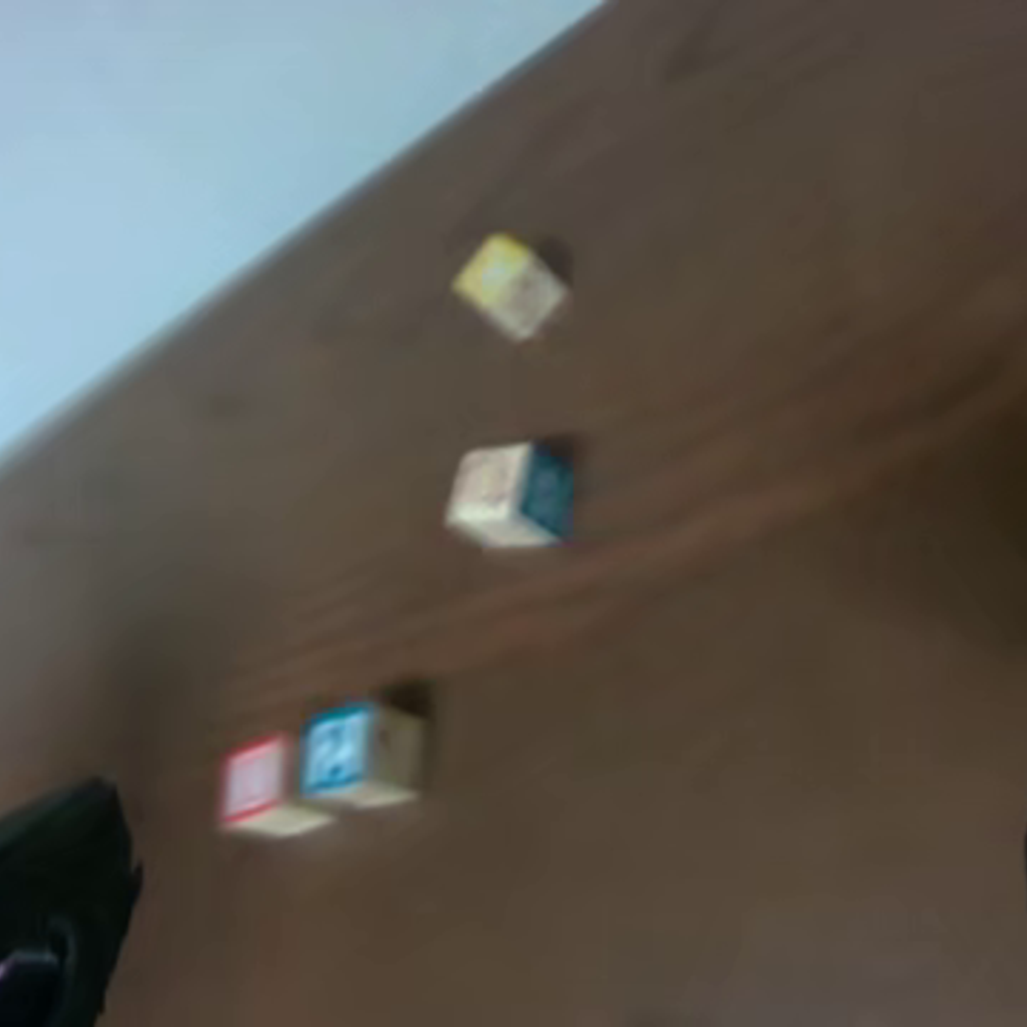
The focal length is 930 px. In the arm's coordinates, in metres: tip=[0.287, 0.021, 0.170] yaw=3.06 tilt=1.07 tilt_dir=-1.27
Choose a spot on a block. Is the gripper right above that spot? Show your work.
Block: pixel (512, 483)
Going straight down, the gripper lands at: (980, 961)
Offset right in the picture ≈ -0.123 m
Offset up in the picture ≈ 0.159 m
Picture right, in the arm's axes = (cos(yaw), sin(yaw)) = (cos(3.06), sin(3.06)) = (-0.997, 0.082)
Picture up, in the arm's axes = (-sin(yaw), cos(yaw)) = (-0.082, -0.997)
Move = offset right × picture right + offset up × picture up = -0.123 × (-0.997, 0.082) + 0.159 × (-0.082, -0.997) = (0.110, -0.169) m
Target = tip + move = (0.287, 0.021) + (0.110, -0.169) = (0.397, -0.148) m
Length of the move = √(0.110² + (-0.169)²) = 0.202 m
Lined up (within 0.02 m)? 0.202 ≥ 0.02, so no
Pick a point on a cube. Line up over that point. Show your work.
Cube: pixel (360, 760)
Going straight down, the gripper lands at: (980, 961)
Offset right in the picture ≈ -0.188 m
Offset up in the picture ≈ 0.068 m
Picture right, in the arm's axes = (cos(yaw), sin(yaw)) = (cos(3.06), sin(3.06)) = (-0.997, 0.082)
Picture up, in the arm's axes = (-sin(yaw), cos(yaw)) = (-0.082, -0.997)
Move = offset right × picture right + offset up × picture up = -0.188 × (-0.997, 0.082) + 0.068 × (-0.082, -0.997) = (0.182, -0.083) m
Target = tip + move = (0.287, 0.021) + (0.182, -0.083) = (0.469, -0.062) m
Length of the move = √(0.182² + (-0.083)²) = 0.200 m
Already lined up (within 0.02 m)? 0.200 ≥ 0.02, so no
